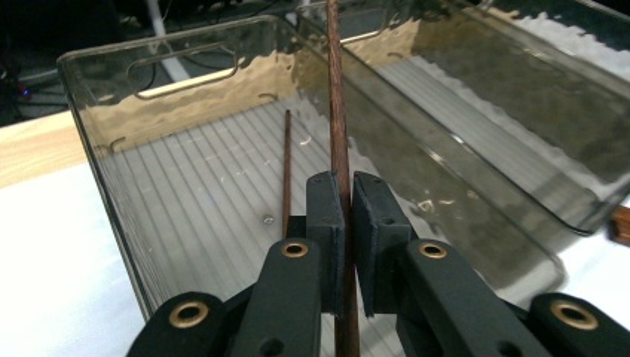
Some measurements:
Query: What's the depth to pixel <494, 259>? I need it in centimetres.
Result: 16.9 centimetres
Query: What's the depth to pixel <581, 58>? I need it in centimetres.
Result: 26.6 centimetres
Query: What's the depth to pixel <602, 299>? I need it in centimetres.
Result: 21.5 centimetres
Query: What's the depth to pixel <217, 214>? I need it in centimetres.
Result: 22.4 centimetres
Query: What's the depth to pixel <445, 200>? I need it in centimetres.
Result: 18.2 centimetres
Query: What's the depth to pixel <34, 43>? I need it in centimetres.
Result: 122.1 centimetres
